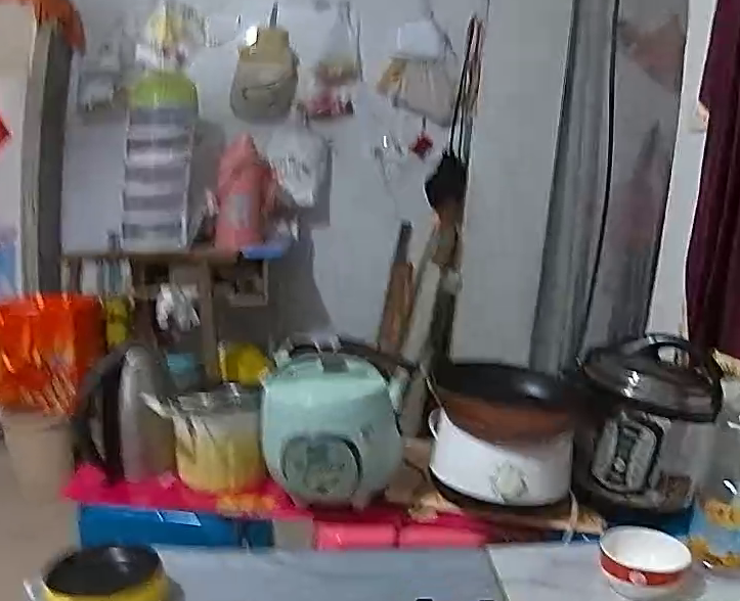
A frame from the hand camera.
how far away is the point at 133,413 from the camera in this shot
3.2 feet
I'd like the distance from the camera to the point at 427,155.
7.8 feet
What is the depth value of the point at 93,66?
7.4 feet
